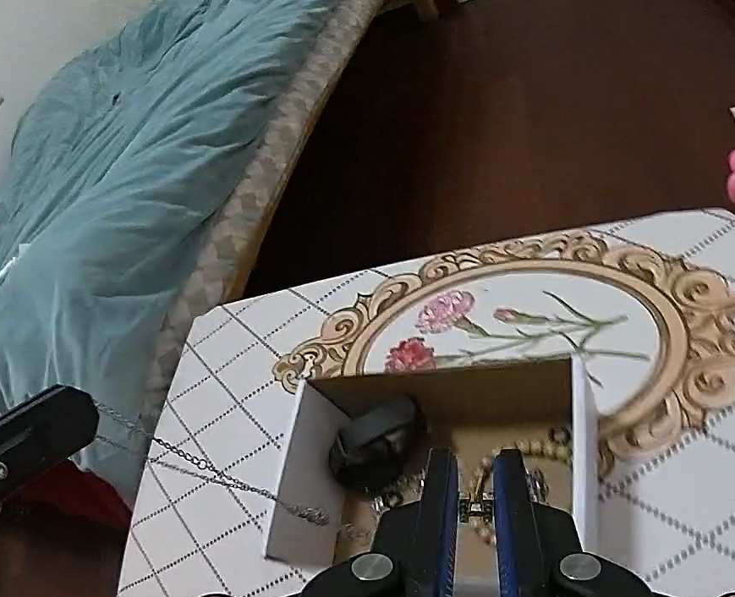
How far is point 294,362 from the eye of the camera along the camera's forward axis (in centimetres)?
45.5

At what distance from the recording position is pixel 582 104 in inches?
48.07

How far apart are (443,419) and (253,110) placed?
620 mm

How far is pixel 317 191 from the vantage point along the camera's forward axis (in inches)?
59.68

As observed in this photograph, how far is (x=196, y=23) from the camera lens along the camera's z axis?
1540 millimetres

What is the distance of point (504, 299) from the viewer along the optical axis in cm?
38.5

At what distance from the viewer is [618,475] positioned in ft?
0.870

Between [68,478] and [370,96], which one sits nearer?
[68,478]

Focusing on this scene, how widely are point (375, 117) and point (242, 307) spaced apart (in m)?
1.276

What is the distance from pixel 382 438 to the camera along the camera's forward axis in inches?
12.11

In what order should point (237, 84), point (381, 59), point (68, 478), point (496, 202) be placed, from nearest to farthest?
1. point (68, 478)
2. point (237, 84)
3. point (496, 202)
4. point (381, 59)

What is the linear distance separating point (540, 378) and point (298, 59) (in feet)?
2.788

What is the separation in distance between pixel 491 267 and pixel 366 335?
0.116 metres

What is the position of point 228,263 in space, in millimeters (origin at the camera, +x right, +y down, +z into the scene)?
(-187, -48, 684)

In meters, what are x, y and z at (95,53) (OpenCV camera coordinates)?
(-1.188, -1.011, 1.797)

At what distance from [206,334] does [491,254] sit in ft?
1.032

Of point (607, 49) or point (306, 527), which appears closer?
point (306, 527)

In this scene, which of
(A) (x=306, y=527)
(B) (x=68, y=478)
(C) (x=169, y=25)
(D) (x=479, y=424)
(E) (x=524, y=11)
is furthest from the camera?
(E) (x=524, y=11)

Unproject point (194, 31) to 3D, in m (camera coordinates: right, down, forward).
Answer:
(-0.613, -0.879, 1.517)

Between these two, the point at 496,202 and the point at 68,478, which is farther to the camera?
the point at 496,202

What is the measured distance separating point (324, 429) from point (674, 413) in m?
0.225

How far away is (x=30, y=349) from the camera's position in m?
0.470

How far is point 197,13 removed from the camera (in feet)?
5.144
